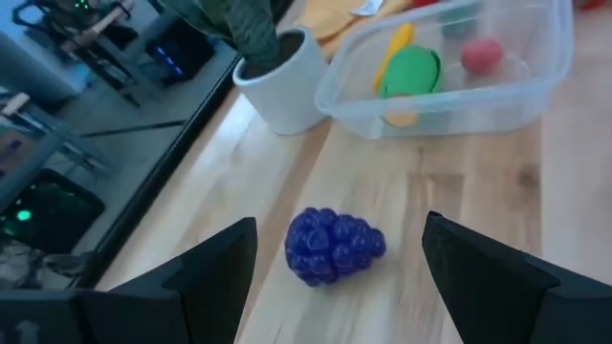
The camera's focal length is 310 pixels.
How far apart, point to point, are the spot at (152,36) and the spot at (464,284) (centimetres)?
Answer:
About 367 cm.
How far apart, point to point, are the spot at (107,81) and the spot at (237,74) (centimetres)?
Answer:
About 385 cm.
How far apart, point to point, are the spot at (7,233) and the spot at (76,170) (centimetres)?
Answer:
About 91 cm.
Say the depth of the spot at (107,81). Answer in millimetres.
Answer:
About 3382 mm.
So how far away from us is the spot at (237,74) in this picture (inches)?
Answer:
About 13 in.
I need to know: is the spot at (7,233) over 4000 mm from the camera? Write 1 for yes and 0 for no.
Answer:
0
